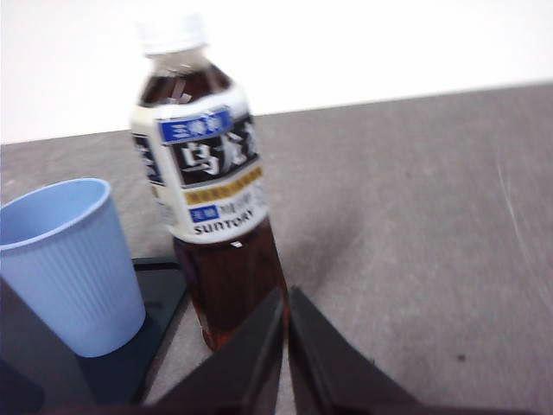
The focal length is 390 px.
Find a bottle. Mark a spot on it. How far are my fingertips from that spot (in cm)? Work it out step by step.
Where the fingertips would meet: pixel (286, 299), depth ≈ 12.3 cm
Bottle: pixel (193, 129), depth ≈ 17.8 cm
Ahead = object depth − fingertip depth = 17.8 − 12.3 = 5.5 cm
Right of the fingertips ≈ -4.2 cm
Down from the fingertips ≈ -6.5 cm
Distance = √(ahead² + right² + down²) = √(5.5² + (-4.2)² + (-6.5)²) = 9.5 cm
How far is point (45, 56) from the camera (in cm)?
69.0
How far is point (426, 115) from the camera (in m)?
0.575
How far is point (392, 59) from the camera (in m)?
0.647
